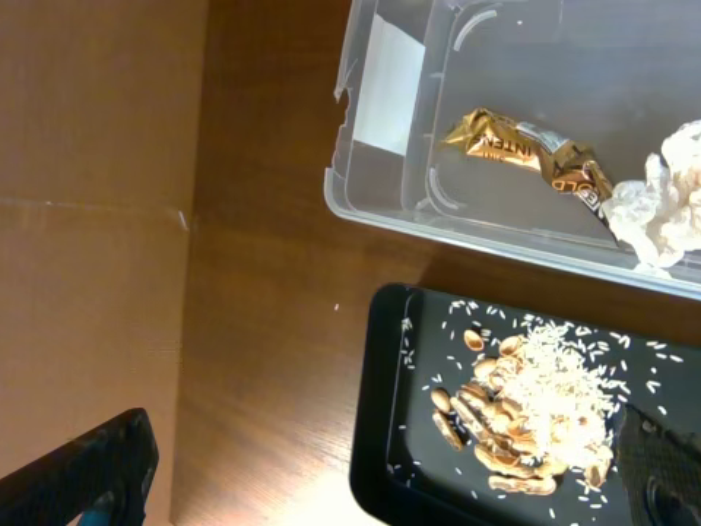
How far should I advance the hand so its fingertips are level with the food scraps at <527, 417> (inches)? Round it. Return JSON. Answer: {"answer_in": 7}
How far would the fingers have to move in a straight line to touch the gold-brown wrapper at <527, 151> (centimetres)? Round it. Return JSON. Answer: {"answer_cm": 27}
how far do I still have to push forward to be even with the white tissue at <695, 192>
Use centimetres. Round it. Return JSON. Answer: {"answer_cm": 17}
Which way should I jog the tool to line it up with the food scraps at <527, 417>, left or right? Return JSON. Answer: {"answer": "right"}
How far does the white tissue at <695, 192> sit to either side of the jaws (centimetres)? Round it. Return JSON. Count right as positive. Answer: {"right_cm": 16}
